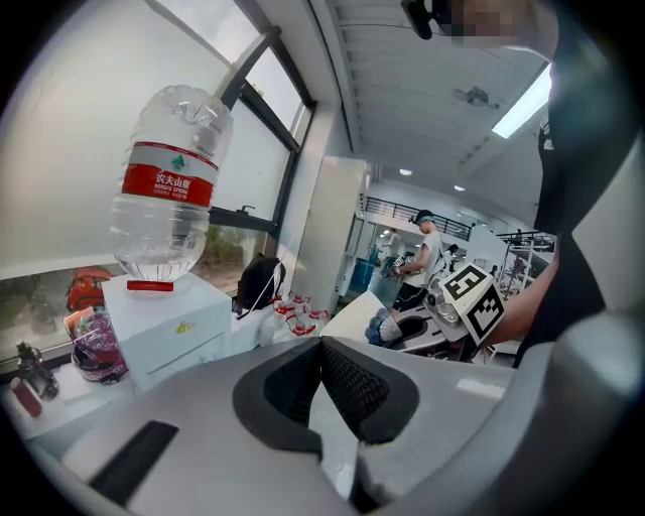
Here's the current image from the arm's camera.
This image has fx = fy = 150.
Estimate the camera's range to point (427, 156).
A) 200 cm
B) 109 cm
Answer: A
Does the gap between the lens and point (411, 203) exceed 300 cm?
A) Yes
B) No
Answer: A
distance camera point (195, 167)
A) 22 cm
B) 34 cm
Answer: A
